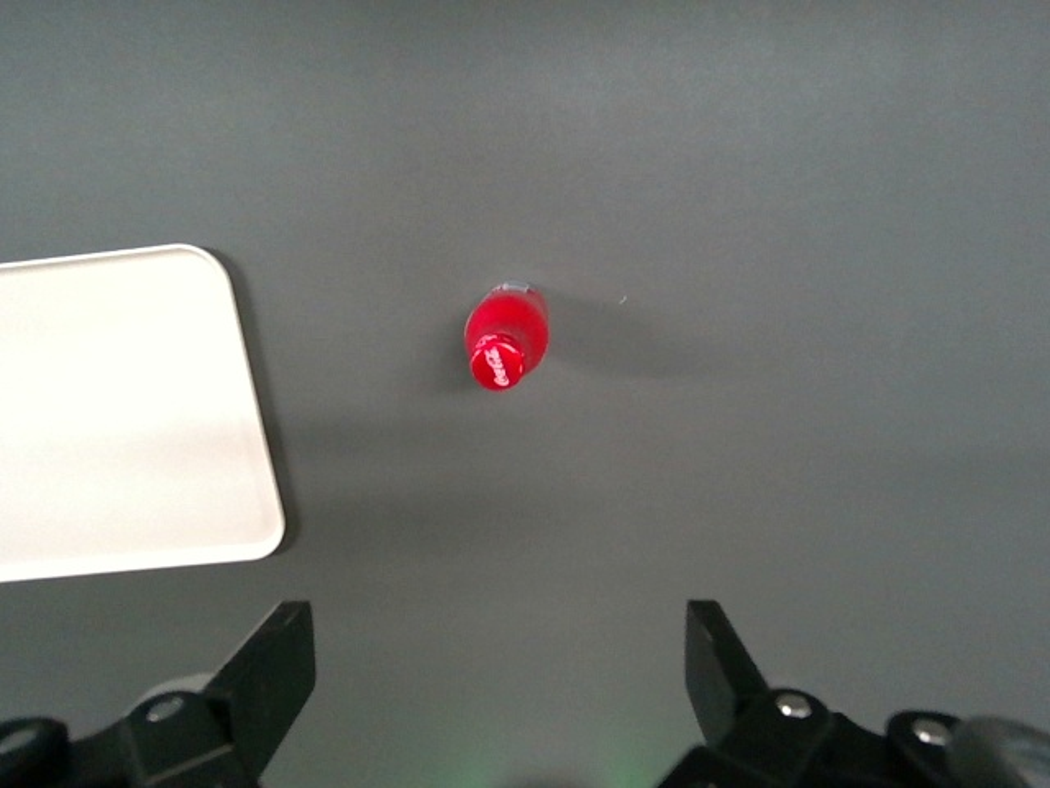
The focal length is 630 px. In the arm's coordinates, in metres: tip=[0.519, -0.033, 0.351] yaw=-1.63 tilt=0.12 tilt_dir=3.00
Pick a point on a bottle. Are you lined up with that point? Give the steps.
Bottle: pixel (509, 335)
Spot straight below the gripper: (525, 351)
Gap right in the picture ~ -0.003 m
Gap up in the picture ~ 0.040 m
Picture right, in the arm's axes = (cos(yaw), sin(yaw)) = (cos(-1.63), sin(-1.63)) = (-0.059, -0.998)
Picture up, in the arm's axes = (-sin(yaw), cos(yaw)) = (0.998, -0.059)
Move = gap right * picture right + gap up * picture up = -0.003 * (-0.059, -0.998) + 0.040 * (0.998, -0.059) = (0.040, 0.001) m
Goal = tip + move = (0.519, -0.033) + (0.040, 0.001) = (0.559, -0.032) m
Distance to move = sqrt(0.040**2 + 0.001**2) = 0.040 m
Lined up (within 0.02 m)? 0.040 >= 0.02, so no
